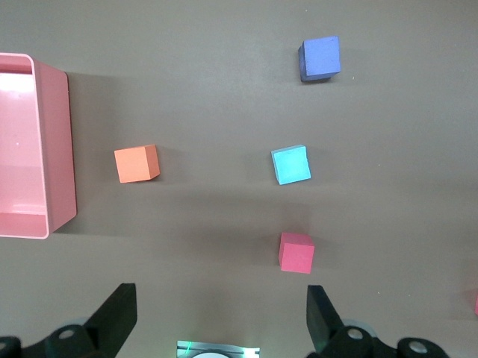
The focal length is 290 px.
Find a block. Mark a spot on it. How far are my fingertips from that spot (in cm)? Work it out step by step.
Where the fingertips would meet: at (223, 291), depth ≈ 16.4 cm
Block: at (319, 54), depth ≈ 48.4 cm
Ahead = object depth - fingertip depth = 48.4 - 16.4 = 32.0 cm
Right of the fingertips ≈ 14.1 cm
Down from the fingertips ≈ -27.8 cm
Distance = √(ahead² + right² + down²) = √(32.0² + 14.1² + (-27.8)²) = 44.7 cm
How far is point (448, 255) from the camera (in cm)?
61.2
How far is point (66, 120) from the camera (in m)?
0.571
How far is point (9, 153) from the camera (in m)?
0.601
